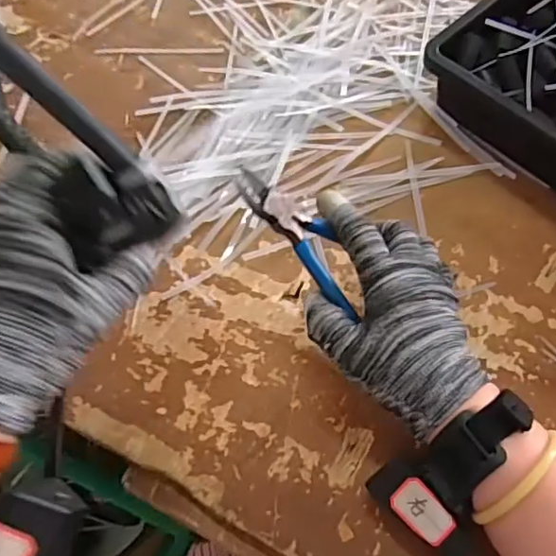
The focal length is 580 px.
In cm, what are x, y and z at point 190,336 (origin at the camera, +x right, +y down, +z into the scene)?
(-5.8, 4.3, 43.5)

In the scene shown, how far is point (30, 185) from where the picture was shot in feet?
1.02

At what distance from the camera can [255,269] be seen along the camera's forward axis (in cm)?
45.4

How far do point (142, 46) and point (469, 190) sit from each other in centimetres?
32.7

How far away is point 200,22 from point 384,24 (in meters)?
0.17

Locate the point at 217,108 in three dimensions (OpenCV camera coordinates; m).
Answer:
(-0.046, -0.143, 0.523)

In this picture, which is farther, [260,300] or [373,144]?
[373,144]

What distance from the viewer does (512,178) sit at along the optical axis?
0.46 meters

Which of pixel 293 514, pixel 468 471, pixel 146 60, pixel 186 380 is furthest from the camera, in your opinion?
pixel 146 60

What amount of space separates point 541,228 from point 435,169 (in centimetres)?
9.9

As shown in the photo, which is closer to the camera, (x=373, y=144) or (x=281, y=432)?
(x=281, y=432)

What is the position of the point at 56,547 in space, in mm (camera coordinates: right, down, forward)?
(-95, 121, 277)

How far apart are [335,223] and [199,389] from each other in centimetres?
15.1

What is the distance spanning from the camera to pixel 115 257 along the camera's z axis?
1.099 ft

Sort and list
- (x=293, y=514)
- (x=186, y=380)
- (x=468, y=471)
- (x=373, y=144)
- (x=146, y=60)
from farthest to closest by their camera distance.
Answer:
(x=146, y=60)
(x=373, y=144)
(x=186, y=380)
(x=293, y=514)
(x=468, y=471)

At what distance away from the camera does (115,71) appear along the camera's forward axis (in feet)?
1.85

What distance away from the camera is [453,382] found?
0.32 metres

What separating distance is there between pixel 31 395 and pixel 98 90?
13.27 inches

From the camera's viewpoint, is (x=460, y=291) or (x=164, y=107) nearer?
(x=460, y=291)

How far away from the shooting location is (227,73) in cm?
54.4

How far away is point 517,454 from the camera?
294 mm

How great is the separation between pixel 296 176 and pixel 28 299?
0.25m

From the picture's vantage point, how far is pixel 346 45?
542 mm
